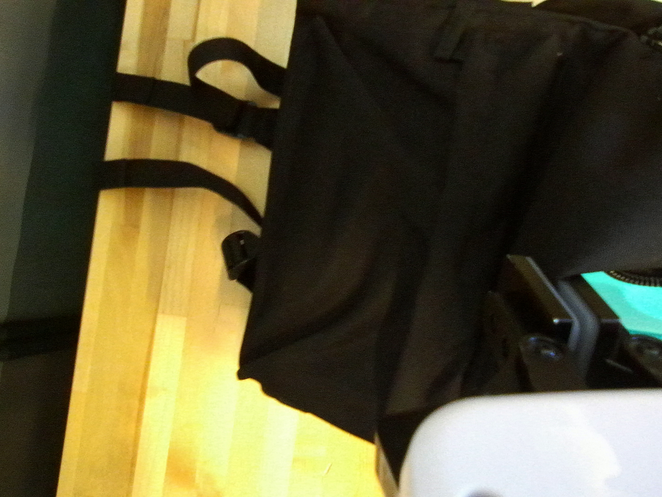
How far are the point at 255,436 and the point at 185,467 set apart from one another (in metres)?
0.07

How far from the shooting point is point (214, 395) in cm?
42.4

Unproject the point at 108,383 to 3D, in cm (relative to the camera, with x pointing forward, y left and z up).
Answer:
(43.9, 20.0, -12.1)

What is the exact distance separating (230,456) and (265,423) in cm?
4.3

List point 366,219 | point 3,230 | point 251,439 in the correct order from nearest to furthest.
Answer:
point 366,219 < point 251,439 < point 3,230

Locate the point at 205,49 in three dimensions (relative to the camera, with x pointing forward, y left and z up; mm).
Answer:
(409, 105, 166)

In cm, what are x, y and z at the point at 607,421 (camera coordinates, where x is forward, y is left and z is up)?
(7.6, -4.5, -2.8)

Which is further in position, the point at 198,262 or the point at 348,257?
the point at 198,262

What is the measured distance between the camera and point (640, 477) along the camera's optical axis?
68mm

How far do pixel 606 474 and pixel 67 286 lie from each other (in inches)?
26.65

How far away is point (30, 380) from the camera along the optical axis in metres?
0.60

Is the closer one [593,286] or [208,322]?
[593,286]

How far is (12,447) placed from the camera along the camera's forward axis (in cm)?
57.8

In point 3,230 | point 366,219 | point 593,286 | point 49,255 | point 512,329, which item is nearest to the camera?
point 512,329

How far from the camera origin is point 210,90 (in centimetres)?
41.1

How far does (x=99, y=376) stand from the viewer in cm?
44.0

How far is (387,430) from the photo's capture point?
0.338 ft

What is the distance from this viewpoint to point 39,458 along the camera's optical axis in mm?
618

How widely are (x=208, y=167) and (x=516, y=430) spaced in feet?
1.30

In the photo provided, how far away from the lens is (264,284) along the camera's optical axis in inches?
13.04

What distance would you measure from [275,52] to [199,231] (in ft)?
0.56

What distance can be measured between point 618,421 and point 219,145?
0.40m
